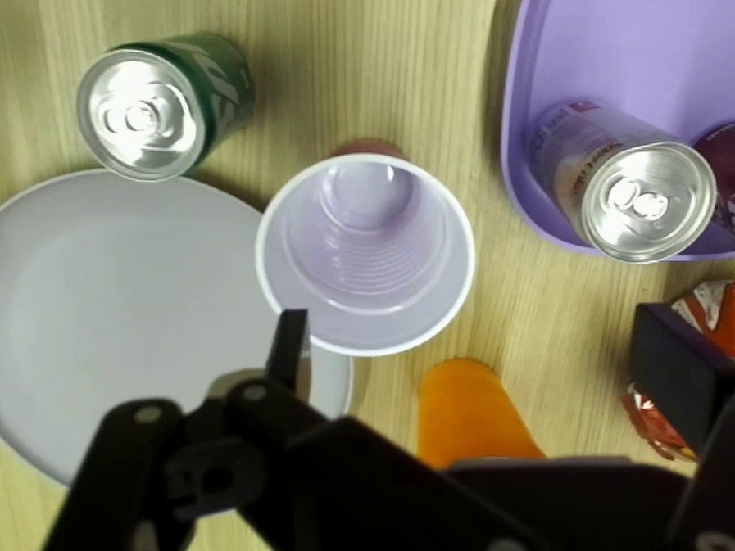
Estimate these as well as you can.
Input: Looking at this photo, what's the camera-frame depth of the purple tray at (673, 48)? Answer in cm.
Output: 32.9 cm.
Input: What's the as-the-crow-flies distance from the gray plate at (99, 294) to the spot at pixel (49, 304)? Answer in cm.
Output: 3.6 cm.
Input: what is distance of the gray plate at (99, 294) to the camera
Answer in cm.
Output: 39.3 cm.
